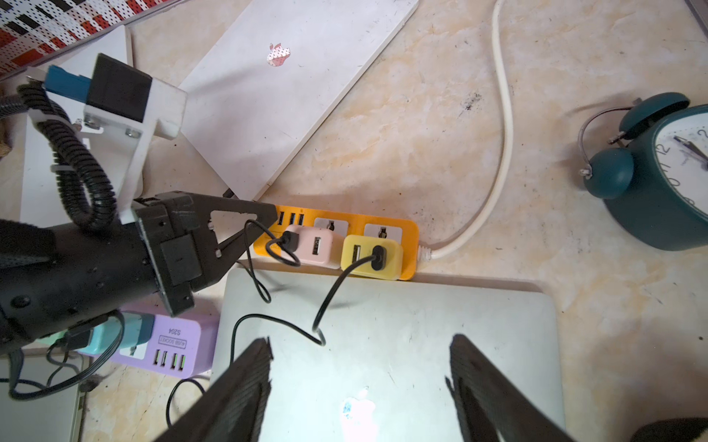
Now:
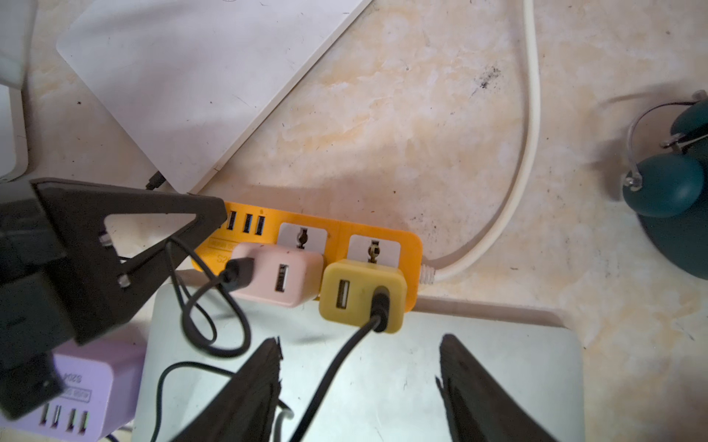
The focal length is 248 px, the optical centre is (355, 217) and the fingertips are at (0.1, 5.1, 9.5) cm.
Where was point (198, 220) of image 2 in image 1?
[259, 219]
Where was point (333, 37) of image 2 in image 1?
[351, 83]
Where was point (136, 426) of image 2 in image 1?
[213, 373]
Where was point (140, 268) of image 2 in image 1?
[226, 247]
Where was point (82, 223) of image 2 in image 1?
[201, 214]
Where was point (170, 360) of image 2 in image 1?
[241, 315]
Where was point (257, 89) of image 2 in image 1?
[297, 125]
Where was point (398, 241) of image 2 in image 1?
[400, 226]
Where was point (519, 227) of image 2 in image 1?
[501, 216]
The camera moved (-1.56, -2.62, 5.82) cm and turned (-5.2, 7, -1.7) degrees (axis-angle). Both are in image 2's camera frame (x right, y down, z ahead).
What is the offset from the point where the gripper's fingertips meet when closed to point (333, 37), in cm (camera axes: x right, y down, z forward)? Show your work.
Match in image 1: (351, 83)
Lens distortion: small, but non-square pixels can throw off triangulation
Depth by eye ≈ 21.3 cm
Right of the camera ≈ -1.9 cm
Down from the camera ≈ -14.5 cm
From the fingertips = (right, down, depth) − fingertips = (-1.9, -14.5, 21.3) − (0.1, 5.1, 9.5) = (-2.0, -19.6, 11.8) cm
Between the fingers? no
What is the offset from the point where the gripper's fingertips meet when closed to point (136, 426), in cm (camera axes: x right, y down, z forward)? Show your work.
Match in image 1: (213, 373)
Lens distortion: small
With the camera's turn undone = (213, 373) rotated by (5.2, -7, 1.7) degrees = (174, 349)
Parallax in y = 349 − 426 = -77 px
Pixels from centre = 349 − 217 = 132 px
Depth = (focal length × move down − pixels from centre × move ahead) / parallax = (248 × (-2.62) − 132 × 5.82) / (-77) = (-649.76 − 768.24) / (-77) = -1418 / (-77) = 18.4 cm
Right of the camera ≈ -16.3 cm
Down from the camera ≈ 14.5 cm
From the fingertips = (right, down, depth) − fingertips = (-16.3, 14.5, 18.4) − (0.1, 5.1, 9.5) = (-16.4, 9.4, 8.9) cm
Between the fingers? no
